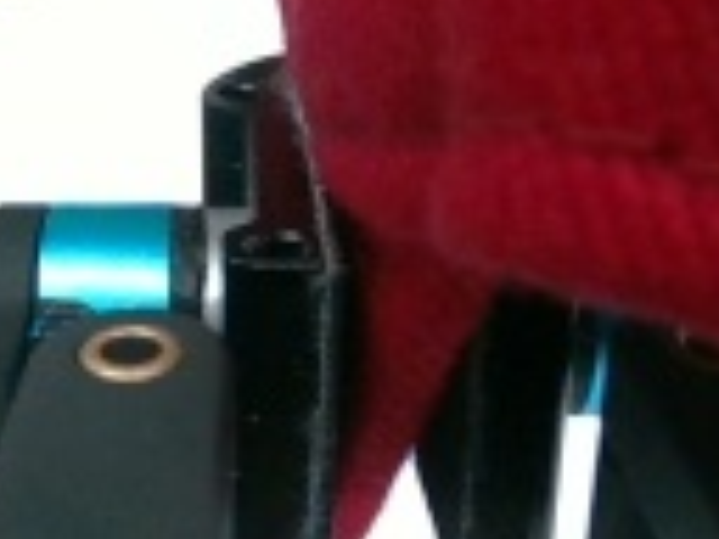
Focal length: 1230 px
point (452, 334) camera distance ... 7.9 cm
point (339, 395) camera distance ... 8.4 cm
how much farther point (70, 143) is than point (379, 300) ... 40.9 cm
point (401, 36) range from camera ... 6.7 cm
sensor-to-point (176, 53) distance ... 55.8 cm
